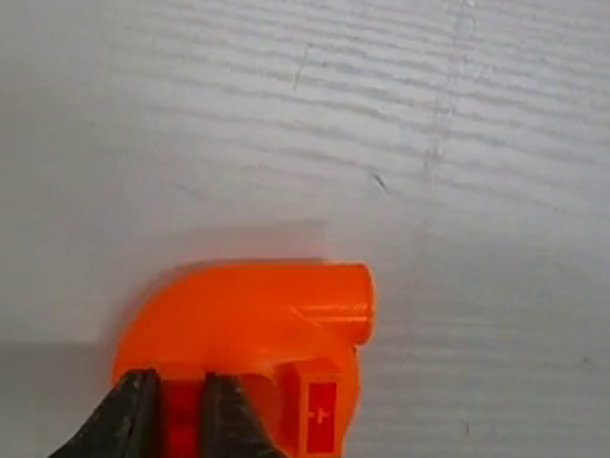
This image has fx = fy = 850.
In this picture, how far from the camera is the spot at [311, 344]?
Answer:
15.7 centimeters.
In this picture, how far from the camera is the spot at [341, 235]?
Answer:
17.1 centimeters.
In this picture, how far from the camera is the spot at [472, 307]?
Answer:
18.2 centimeters.
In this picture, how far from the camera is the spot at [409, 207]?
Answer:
17.5 centimeters.
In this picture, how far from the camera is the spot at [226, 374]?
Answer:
15.4 centimeters.
